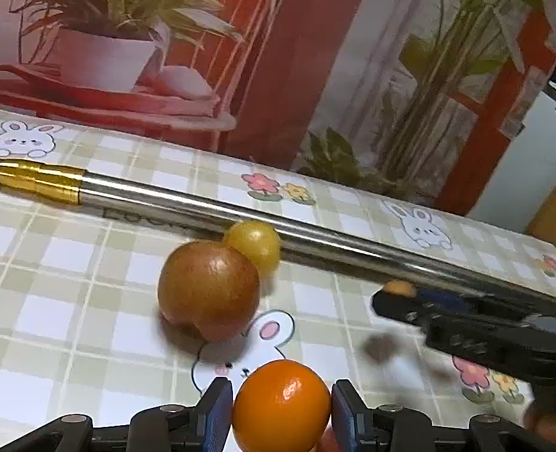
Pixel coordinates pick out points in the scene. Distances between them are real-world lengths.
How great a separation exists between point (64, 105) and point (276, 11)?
0.332 metres

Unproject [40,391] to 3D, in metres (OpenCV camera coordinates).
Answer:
(-0.136, 0.090, 0.214)

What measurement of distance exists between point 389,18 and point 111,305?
0.553 metres

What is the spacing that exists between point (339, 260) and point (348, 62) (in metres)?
0.377

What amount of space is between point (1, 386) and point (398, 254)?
335 mm

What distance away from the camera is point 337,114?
690mm

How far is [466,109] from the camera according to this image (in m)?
0.704

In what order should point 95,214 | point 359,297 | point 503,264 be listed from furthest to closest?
point 503,264 → point 359,297 → point 95,214

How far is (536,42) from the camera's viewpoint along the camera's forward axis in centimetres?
63.2

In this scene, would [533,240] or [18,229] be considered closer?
[18,229]

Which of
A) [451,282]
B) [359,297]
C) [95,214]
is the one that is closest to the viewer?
[95,214]

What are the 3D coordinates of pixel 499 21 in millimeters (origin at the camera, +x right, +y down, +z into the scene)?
(354, -343, 607)

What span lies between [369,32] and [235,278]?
1.629 ft

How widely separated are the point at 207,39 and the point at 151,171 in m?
0.263

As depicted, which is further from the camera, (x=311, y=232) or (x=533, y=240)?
(x=533, y=240)

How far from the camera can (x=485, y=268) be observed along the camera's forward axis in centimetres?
49.8

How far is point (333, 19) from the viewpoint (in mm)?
591

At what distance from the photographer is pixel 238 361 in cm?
28.1

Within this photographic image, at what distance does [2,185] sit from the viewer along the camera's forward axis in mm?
328

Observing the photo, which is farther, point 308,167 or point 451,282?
point 308,167

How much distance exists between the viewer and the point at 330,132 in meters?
0.709

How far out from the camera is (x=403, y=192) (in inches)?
31.18

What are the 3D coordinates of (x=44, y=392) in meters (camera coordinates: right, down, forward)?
(-0.133, 0.090, 0.214)
